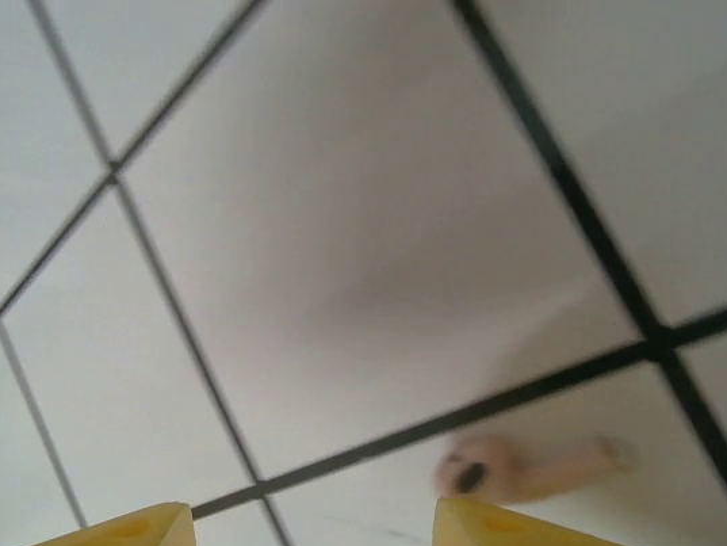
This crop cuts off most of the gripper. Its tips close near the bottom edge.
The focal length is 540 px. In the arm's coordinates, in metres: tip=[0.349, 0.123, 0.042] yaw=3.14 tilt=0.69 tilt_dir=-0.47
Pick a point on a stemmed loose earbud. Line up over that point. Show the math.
Stemmed loose earbud: pixel (519, 468)
Going straight down, the gripper lands at: (397, 464)
Offset right in the image ≈ 0.026 m
Offset up in the image ≈ 0.005 m
Image right, in the arm's axes = (cos(yaw), sin(yaw)) = (cos(3.14), sin(3.14)) = (-1.000, 0.002)
Image up, in the arm's axes = (-sin(yaw), cos(yaw)) = (-0.002, -1.000)
Move = offset right * image right + offset up * image up = 0.026 * (-1.000, 0.002) + 0.005 * (-0.002, -1.000) = (-0.026, -0.005) m
Goal = tip + move = (0.349, 0.123) + (-0.026, -0.005) = (0.323, 0.118) m
Distance to move = sqrt((-0.026)^2 + (-0.005)^2) = 0.026 m
Lined up before the move (within 0.02 m)? 0.026 >= 0.02, so no
